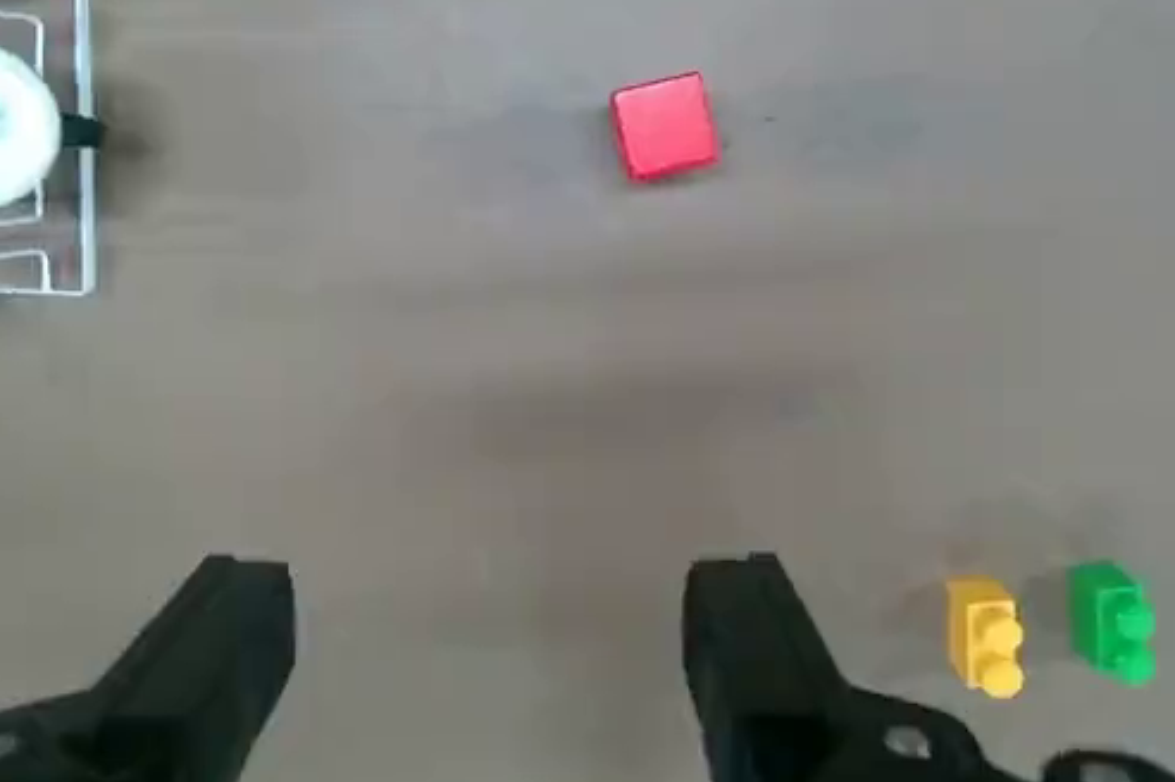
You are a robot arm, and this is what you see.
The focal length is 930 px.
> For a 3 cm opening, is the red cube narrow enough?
no
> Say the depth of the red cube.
about 49.0 cm
